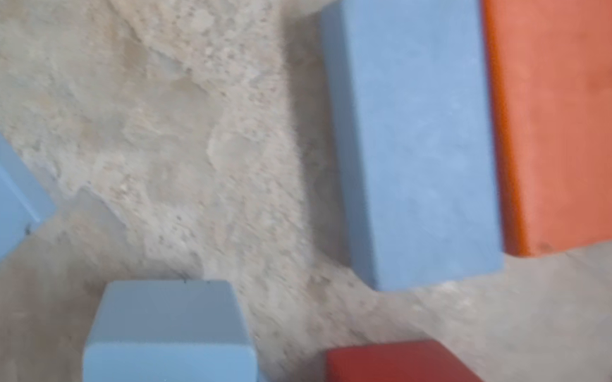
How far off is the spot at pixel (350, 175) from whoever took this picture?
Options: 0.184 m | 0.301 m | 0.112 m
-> 0.112 m
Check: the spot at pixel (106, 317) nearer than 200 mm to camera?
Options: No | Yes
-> Yes
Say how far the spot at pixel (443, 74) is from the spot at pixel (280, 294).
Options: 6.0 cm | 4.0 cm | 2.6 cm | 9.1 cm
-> 6.0 cm
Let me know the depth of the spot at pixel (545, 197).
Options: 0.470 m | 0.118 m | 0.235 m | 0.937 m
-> 0.118 m
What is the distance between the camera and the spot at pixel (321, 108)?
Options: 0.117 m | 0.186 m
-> 0.117 m
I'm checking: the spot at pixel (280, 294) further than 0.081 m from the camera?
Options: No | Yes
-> Yes
